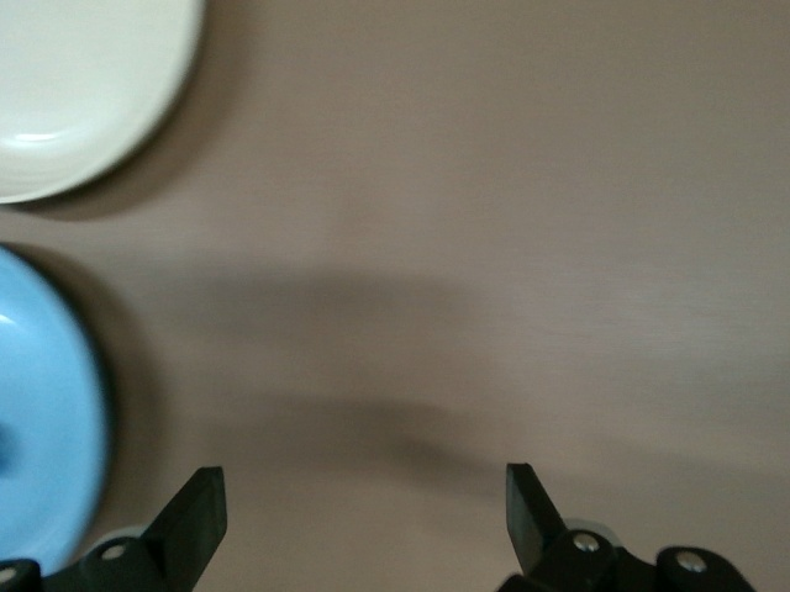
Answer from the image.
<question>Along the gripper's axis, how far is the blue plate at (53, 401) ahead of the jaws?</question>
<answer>~75 millimeters</answer>
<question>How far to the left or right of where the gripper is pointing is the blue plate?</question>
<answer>left by 161 millimeters</answer>
